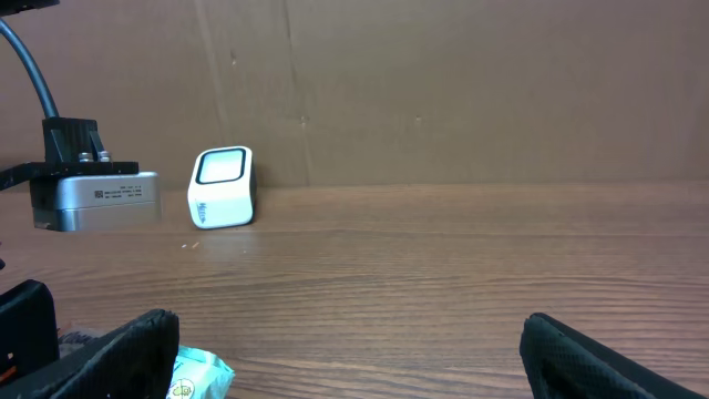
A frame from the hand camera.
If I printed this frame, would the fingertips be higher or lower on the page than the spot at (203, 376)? higher
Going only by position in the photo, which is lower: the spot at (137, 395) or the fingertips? the spot at (137, 395)
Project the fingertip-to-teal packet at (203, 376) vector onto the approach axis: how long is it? 5.2 centimeters
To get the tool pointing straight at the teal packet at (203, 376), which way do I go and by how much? left by 7.4 centimeters, down by 8.3 centimeters
